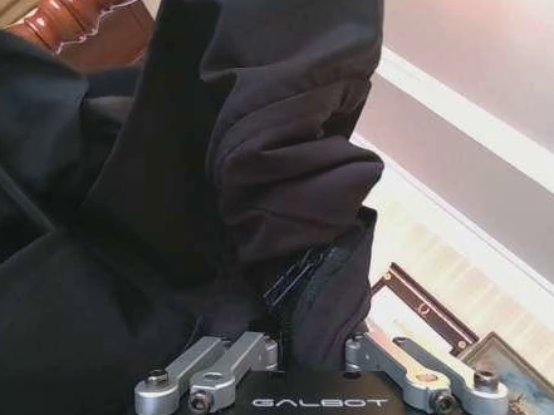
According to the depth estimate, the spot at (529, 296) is 3.25 meters from the camera.
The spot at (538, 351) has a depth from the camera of 3.10 meters.
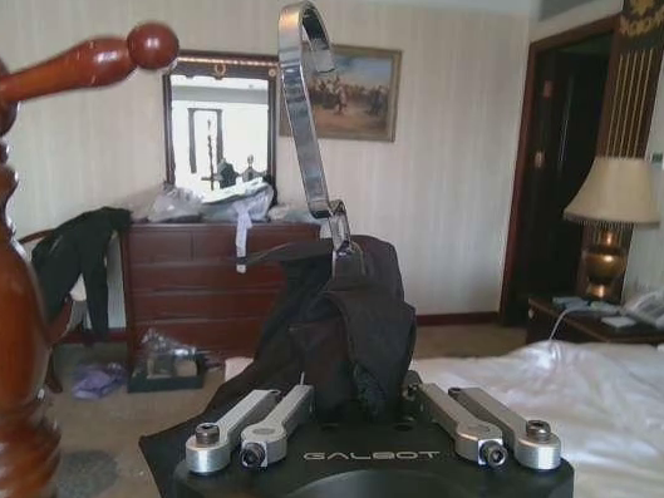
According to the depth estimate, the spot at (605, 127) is 2.88 meters from the camera.
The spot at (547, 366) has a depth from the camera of 1.76 meters.
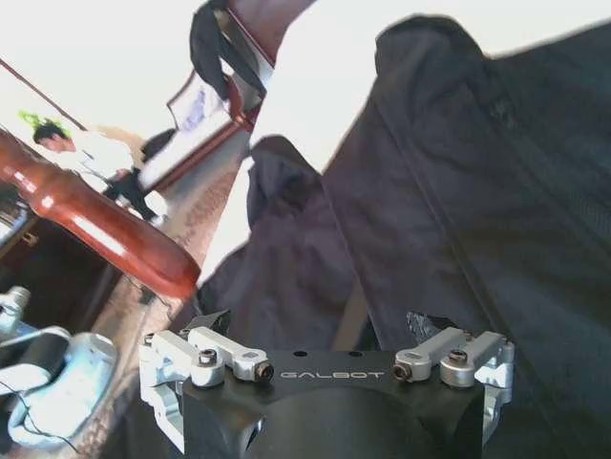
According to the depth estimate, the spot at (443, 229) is 0.25 meters from the camera.
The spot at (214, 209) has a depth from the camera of 2.70 meters.
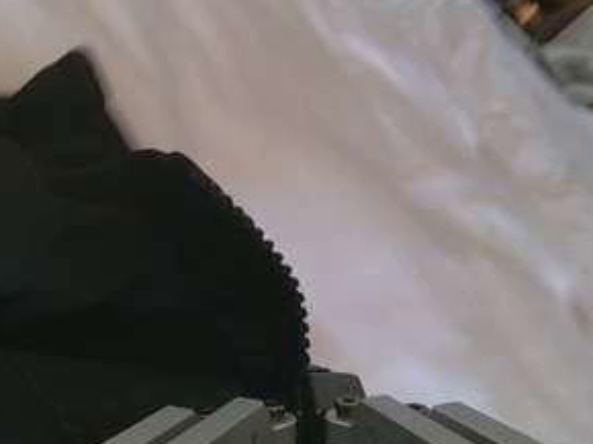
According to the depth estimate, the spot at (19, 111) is 0.35 meters from the camera.
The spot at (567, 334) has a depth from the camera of 0.79 meters.
